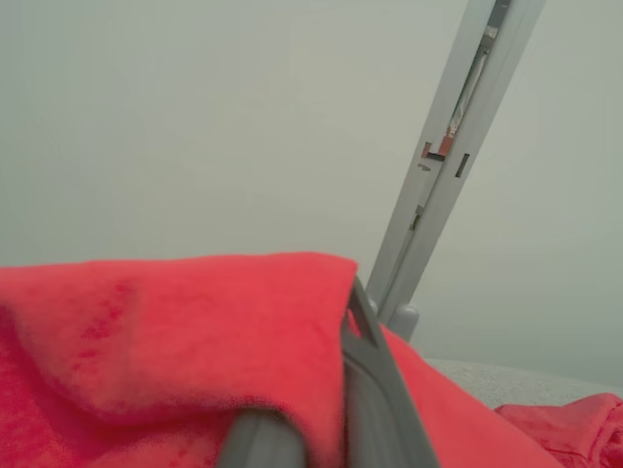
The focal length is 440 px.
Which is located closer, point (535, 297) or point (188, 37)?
point (188, 37)

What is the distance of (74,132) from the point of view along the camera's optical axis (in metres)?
0.578

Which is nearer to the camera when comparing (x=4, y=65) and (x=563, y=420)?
(x=563, y=420)

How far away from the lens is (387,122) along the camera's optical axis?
58.0 centimetres

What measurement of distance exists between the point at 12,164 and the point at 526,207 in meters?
0.727

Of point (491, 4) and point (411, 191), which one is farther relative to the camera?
point (411, 191)

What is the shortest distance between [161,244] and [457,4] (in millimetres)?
510

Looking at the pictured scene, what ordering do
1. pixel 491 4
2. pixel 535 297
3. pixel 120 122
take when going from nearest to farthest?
pixel 491 4 < pixel 120 122 < pixel 535 297

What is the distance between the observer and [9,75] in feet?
1.784

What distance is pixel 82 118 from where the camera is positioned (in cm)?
57.1

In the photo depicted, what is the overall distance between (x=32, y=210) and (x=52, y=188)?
0.169 feet

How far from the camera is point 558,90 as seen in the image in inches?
22.14

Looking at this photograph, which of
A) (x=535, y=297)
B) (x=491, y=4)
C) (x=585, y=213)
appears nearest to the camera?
(x=491, y=4)

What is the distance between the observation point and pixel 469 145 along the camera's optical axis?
59.8cm

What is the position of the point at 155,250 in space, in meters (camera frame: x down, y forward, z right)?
(0.024, 0.657, -0.234)

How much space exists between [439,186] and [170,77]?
15.32 inches

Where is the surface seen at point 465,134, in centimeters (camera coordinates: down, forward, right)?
(-13.4, 59.4, 20.7)

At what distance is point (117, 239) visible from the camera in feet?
2.137

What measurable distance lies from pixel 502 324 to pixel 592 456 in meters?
0.494

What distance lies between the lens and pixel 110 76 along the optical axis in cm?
54.8

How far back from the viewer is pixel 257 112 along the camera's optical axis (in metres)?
0.571

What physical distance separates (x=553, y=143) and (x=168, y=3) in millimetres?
523

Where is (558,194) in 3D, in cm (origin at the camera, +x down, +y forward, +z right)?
(-5.6, 62.7, 35.3)
